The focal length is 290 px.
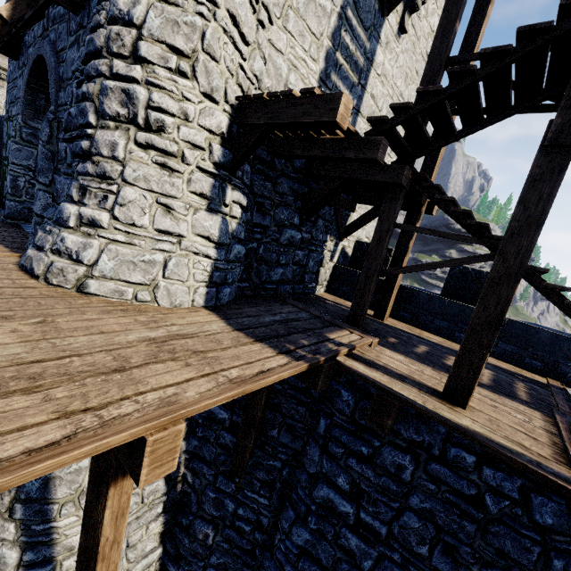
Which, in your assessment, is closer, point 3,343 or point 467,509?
point 3,343

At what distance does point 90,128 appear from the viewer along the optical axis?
165 inches

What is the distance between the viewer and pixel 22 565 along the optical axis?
3.65 m

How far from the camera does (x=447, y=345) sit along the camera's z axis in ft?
23.0

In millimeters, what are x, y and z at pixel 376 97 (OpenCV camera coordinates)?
(2731, -5663, 8609)

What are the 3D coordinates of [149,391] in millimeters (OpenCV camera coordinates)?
(-1187, 922, 2490)

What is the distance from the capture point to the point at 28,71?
7125 millimetres

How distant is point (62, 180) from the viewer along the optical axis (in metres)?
4.97

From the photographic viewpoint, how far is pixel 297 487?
15.6ft

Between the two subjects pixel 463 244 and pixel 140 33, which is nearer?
pixel 140 33

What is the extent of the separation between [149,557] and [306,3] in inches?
433

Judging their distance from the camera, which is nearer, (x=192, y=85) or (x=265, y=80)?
(x=192, y=85)

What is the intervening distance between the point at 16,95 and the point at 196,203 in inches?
343

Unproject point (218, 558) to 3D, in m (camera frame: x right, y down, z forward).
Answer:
(-1.22, 4.95, 5.19)

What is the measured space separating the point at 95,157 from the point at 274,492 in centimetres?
618

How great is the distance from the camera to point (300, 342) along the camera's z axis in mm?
4520

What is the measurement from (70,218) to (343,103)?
4.14m

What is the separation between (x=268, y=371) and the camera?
11.0 feet

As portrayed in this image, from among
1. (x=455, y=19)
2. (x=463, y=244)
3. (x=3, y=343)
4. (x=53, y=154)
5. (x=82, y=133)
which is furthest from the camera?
(x=463, y=244)

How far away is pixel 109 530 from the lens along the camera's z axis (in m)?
2.69

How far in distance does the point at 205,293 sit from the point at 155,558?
5.16 meters

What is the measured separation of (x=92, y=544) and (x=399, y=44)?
12.6m

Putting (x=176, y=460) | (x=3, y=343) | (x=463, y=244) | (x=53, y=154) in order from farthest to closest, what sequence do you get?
(x=463, y=244), (x=53, y=154), (x=3, y=343), (x=176, y=460)
